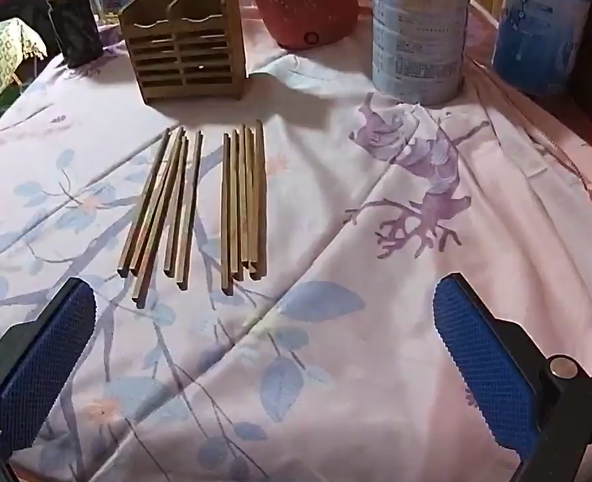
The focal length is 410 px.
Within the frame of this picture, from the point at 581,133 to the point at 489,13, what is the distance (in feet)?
1.53

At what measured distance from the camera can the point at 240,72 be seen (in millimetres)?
501

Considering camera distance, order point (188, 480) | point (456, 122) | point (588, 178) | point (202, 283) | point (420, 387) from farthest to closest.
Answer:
point (456, 122)
point (588, 178)
point (202, 283)
point (420, 387)
point (188, 480)

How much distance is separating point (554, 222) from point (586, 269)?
5.7 centimetres

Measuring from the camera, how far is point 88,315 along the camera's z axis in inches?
4.31

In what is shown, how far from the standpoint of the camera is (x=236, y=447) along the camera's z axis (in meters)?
0.24

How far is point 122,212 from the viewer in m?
0.39

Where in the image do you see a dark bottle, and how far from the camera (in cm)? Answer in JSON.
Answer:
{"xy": [71, 1], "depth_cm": 54.2}

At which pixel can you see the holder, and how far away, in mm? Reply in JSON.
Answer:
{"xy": [185, 39], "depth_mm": 446}

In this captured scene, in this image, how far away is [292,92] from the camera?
20.15 inches

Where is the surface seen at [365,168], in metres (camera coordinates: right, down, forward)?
(0.071, -0.073, 0.414)

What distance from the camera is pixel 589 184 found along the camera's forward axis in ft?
1.17

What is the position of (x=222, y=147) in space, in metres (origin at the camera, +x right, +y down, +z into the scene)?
(-0.083, -0.105, 0.450)

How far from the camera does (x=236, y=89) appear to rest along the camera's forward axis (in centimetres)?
50.0

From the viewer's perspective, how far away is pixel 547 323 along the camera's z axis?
0.27 m

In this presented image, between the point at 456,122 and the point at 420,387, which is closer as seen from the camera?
the point at 420,387

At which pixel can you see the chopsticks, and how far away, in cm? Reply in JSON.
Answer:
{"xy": [227, 214], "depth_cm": 38.1}

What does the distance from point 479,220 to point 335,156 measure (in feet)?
0.55

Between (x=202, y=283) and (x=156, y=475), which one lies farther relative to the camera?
(x=202, y=283)

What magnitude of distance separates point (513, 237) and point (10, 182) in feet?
1.85
